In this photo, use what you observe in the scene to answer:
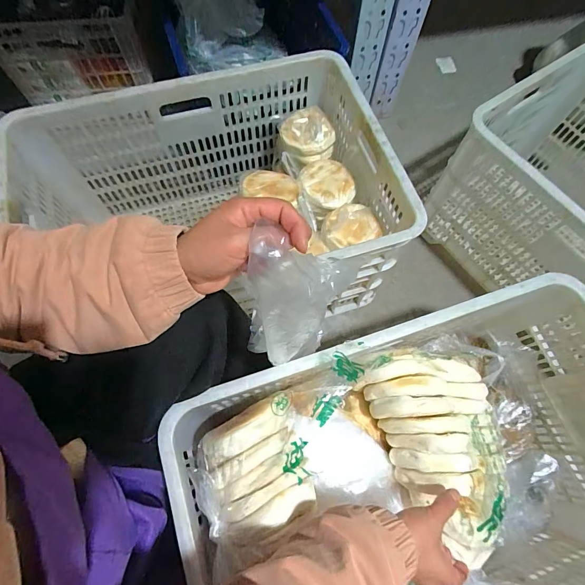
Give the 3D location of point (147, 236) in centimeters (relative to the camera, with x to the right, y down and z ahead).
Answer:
(-12.0, -4.6, 29.5)

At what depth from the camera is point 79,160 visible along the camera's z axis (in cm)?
71.6

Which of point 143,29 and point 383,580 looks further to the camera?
point 143,29

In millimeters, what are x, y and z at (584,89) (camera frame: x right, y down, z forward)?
(620, -431, 756)

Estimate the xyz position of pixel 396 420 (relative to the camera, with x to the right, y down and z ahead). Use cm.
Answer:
(13.8, 17.0, 47.3)

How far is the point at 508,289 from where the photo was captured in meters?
0.487

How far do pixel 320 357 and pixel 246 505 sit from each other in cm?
18.3

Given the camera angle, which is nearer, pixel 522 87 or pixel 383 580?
pixel 383 580

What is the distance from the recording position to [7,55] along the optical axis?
2.687 feet

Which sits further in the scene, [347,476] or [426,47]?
[426,47]

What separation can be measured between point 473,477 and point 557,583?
0.255 m

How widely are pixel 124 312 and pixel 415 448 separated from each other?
1.265ft

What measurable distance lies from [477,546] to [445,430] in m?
0.130

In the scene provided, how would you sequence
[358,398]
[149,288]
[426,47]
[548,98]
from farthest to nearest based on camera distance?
1. [426,47]
2. [548,98]
3. [358,398]
4. [149,288]

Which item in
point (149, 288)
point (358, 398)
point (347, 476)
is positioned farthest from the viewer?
point (358, 398)

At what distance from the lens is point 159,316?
30.4 centimetres

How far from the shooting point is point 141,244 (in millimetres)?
290

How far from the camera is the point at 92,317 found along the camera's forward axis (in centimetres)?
29.3

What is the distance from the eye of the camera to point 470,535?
0.421m

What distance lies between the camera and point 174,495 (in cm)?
39.4

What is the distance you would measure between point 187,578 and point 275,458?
138mm

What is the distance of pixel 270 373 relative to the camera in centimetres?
44.1

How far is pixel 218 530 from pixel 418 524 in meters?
0.213
